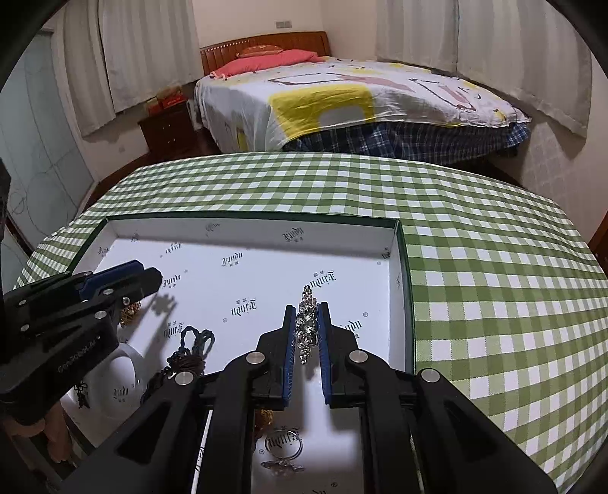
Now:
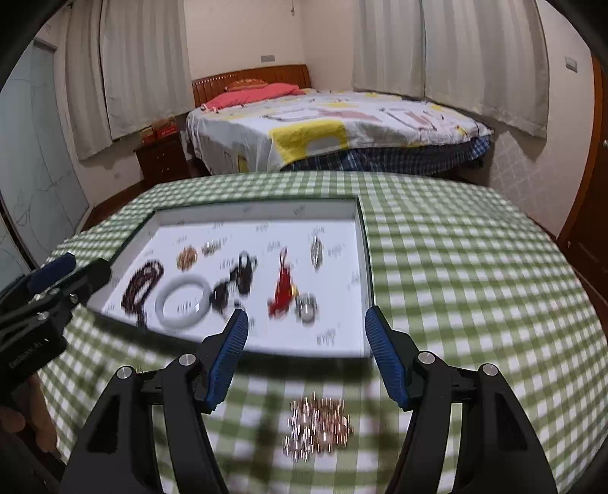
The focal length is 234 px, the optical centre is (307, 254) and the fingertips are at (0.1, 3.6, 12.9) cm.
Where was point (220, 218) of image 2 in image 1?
[179, 237]
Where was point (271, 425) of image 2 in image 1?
out of view
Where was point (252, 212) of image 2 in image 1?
[220, 233]
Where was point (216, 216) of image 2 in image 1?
[173, 233]
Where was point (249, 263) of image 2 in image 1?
[198, 345]
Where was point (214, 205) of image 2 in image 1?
[171, 218]
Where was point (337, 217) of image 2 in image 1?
[358, 251]
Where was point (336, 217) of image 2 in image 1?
[356, 250]
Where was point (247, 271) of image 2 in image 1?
[192, 357]
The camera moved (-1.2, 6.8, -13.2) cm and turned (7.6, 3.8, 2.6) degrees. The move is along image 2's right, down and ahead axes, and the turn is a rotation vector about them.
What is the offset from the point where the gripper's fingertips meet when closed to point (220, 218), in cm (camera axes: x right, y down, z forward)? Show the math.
Same point in image 1: (179, 237)
Lens distortion: too large to triangulate
Estimated depth ≈ 33.2 cm
Right of the camera ≈ -12.9 cm
Down from the camera ≈ -5.4 cm
Offset = (right, down, depth) - fingertips = (-12.9, -5.4, 33.2) - (0.1, 3.6, 12.9) = (-13.0, -9.0, 20.3) cm
If I closed now, would that point be between the fingertips? no
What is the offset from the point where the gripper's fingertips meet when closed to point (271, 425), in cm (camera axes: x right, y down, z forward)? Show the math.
Same point in image 1: out of view, so can't triangulate
Estimated depth ≈ 13.5 cm
Right of the camera ≈ -2.6 cm
Down from the camera ≈ 12.5 cm
Offset = (right, down, depth) - fingertips = (-2.6, 12.5, 13.5) - (0.1, 3.6, 12.9) = (-2.7, 8.9, 0.6) cm
If I closed now, would that point be between the fingertips? no
